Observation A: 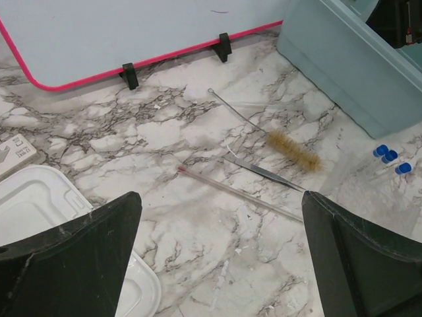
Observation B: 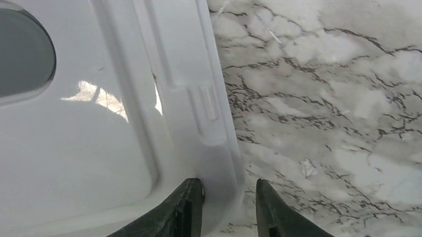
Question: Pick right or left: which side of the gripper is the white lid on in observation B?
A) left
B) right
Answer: A)

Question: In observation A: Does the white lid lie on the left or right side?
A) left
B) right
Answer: A)

